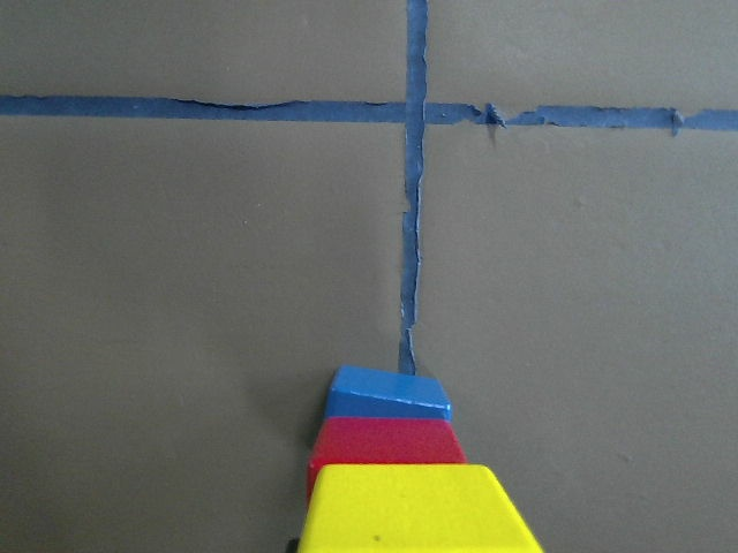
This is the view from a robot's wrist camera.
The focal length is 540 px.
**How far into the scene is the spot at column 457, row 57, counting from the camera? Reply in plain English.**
Along the camera's viewing axis, the spot at column 457, row 57 is 25.7 cm out.

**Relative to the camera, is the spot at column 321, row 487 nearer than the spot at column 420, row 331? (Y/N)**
Y

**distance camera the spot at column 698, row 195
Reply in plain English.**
Seen from the camera, the spot at column 698, row 195 lies at a depth of 25.9 cm.

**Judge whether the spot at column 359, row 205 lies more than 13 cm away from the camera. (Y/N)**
Y

